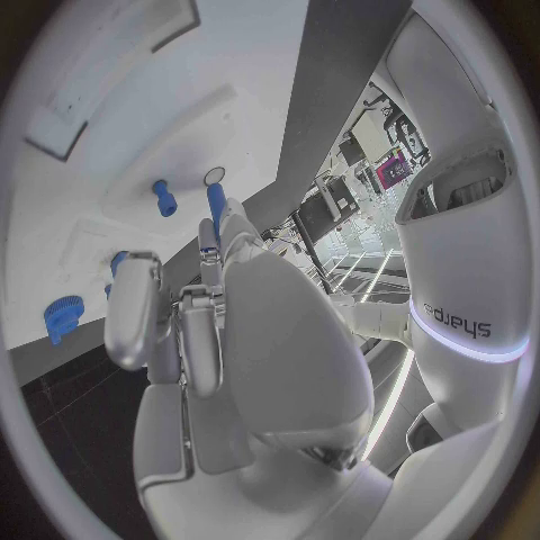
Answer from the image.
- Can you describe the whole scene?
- A wide, round camera view shows a grey robot hand beside a white tabletop with a few blue parts on it. A white robot arm with a glowing ring is on the right, and a cluttered room with equipment and a shiny floor is in the background.
- Camera-to-surface at (189, 191) range? (in mm) Answer in a sentence.
- The depth is 126 mm.
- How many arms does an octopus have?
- An octopus has eight arms.
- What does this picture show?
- A robot's grey mechanical hand is held near a white table with several blue parts on it.
- Is the surface at (315, 129) farther from the camera than the peg seen at (216, 209), or is it the other way around? Answer in a sentence.
- That would be the surface at (315, 129).
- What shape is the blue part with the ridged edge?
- Round, like a gear or knob
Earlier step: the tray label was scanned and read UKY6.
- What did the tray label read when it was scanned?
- UKY6
